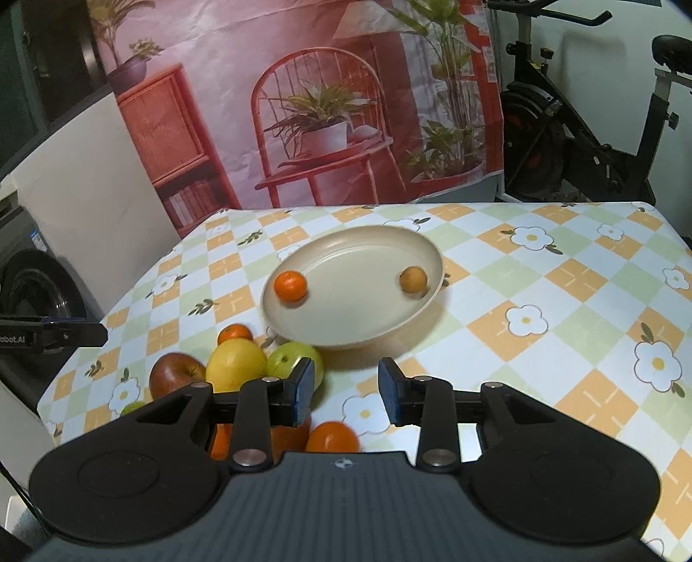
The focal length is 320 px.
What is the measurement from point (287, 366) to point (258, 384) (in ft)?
0.51

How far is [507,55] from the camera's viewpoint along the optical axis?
0.95 m

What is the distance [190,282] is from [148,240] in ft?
2.84

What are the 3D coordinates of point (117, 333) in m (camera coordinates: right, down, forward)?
(-0.362, 0.077, 0.420)

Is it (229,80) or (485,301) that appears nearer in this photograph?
(485,301)

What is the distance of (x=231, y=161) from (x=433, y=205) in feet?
2.06

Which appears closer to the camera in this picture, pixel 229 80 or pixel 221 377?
pixel 221 377

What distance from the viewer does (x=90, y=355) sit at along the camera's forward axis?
0.39 meters

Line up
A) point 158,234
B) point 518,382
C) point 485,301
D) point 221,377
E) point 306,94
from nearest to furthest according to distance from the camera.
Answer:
1. point 518,382
2. point 221,377
3. point 485,301
4. point 306,94
5. point 158,234

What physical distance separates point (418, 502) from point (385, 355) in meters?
0.24

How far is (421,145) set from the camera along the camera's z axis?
3.340 feet

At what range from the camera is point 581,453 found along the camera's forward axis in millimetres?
47

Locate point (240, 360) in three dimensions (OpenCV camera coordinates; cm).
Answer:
(-8.4, 6.1, 24.8)

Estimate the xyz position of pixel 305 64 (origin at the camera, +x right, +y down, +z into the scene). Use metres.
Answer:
(-0.108, -0.627, 0.757)

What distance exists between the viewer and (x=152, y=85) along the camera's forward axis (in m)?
0.63

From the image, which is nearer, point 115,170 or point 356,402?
point 356,402

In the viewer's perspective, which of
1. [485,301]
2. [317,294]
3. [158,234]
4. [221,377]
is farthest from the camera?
[158,234]

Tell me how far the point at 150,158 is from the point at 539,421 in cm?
97.2

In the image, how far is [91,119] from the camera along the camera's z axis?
2.599 ft

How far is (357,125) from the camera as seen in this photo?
2.994 feet

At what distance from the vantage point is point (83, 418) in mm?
290

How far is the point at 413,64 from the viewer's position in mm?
851

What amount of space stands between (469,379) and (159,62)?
0.96 meters
